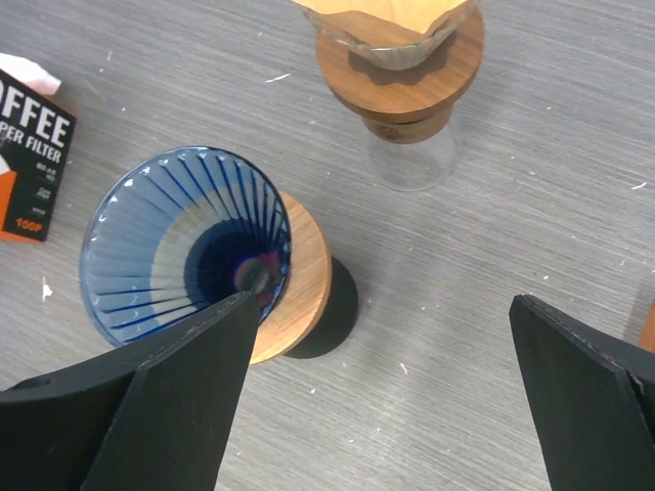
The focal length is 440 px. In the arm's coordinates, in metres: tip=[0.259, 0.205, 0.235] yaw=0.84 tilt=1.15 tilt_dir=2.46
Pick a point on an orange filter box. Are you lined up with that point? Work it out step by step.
Orange filter box: at (16, 127)
Spot straight below the gripper: (415, 345)
Offset right in the image ≈ -0.336 m
Offset up in the image ≈ 0.180 m
Image right, in the arm's axes = (cos(yaw), sin(yaw)) = (cos(0.84), sin(0.84)) = (0.667, 0.745)
Image up, in the arm's axes = (-sin(yaw), cos(yaw)) = (-0.745, 0.667)
Move = offset right * image right + offset up * image up = -0.336 * (0.667, 0.745) + 0.180 * (-0.745, 0.667) = (-0.358, -0.130) m
Goal = tip + move = (0.259, 0.205) + (-0.358, -0.130) = (-0.099, 0.075) m
Distance to move = sqrt((-0.358)^2 + (-0.130)^2) = 0.381 m
Lined up (within 0.02 m)? 0.381 >= 0.02, so no
